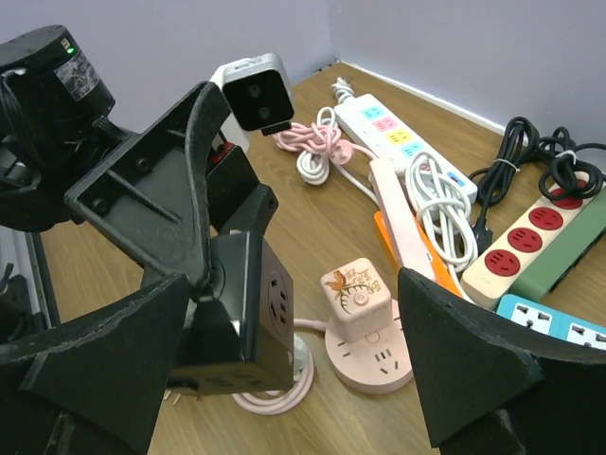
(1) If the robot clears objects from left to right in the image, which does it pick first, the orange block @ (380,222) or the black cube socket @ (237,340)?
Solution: The black cube socket
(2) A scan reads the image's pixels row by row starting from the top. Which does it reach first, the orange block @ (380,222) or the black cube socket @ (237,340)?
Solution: The orange block
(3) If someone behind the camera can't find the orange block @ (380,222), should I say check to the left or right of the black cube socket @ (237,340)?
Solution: Right
